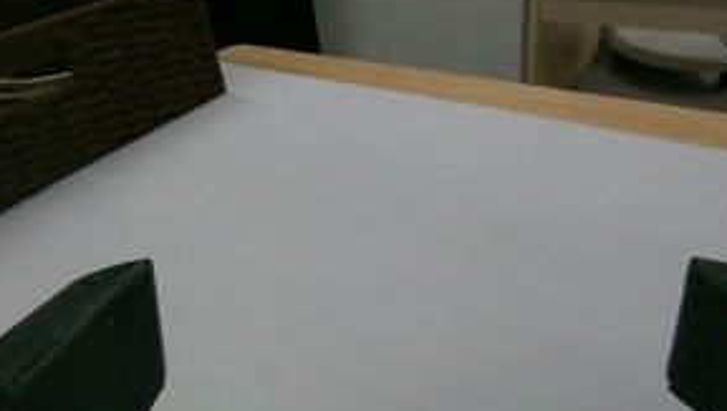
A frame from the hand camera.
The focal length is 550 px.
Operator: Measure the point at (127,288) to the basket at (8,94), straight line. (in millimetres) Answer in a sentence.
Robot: Going straight from the point at (127,288) to the basket at (8,94) covers 482 millimetres.
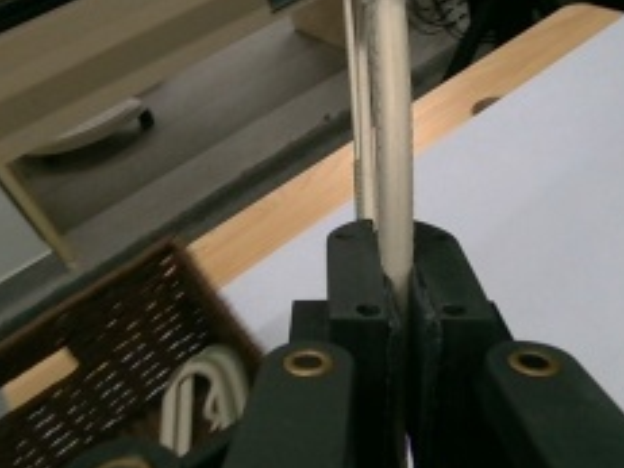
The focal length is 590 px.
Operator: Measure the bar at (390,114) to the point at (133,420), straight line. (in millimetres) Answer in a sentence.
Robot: Going straight from the bar at (390,114) to the point at (133,420) covers 390 millimetres.
